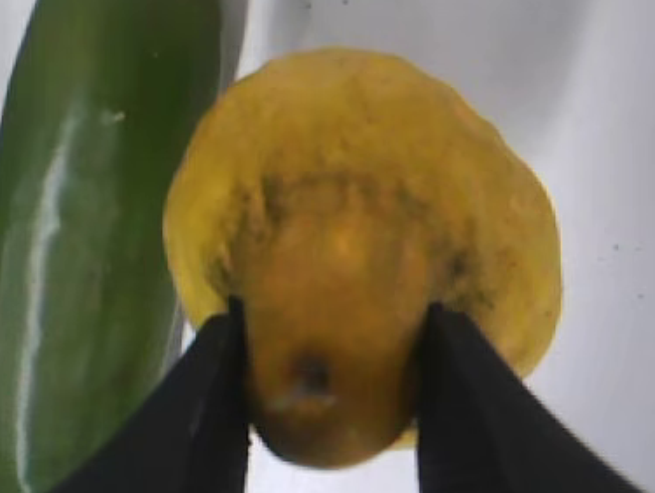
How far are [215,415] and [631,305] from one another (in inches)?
5.94

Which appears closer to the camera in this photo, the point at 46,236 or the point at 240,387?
the point at 240,387

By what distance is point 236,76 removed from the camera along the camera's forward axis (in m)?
0.208

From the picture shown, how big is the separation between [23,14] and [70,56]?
0.048 meters

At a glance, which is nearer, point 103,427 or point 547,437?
point 547,437

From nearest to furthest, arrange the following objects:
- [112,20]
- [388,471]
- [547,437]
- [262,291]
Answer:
[547,437], [262,291], [112,20], [388,471]

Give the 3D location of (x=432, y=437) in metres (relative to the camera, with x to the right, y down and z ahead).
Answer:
(0.013, 0.024, 0.111)

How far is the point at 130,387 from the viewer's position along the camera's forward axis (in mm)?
207

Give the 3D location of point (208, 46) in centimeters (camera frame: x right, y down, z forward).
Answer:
(-2.6, -4.3, 18.4)

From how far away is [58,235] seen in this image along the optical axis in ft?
0.604

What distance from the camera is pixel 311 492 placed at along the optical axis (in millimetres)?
250

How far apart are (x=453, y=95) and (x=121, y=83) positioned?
7.0cm

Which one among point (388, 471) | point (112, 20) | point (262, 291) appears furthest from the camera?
point (388, 471)

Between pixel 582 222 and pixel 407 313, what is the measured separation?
109 mm

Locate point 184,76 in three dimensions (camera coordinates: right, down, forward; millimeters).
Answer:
(-30, -36, 180)

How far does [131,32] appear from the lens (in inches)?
6.70

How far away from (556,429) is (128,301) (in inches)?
4.98

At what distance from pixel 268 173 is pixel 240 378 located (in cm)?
3.1

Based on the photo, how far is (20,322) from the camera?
0.193 m

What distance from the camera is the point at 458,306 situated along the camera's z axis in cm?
12.5

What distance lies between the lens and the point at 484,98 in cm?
20.2

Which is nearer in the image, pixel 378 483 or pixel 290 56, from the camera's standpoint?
pixel 290 56

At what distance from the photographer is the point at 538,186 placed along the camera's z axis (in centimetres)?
14.7
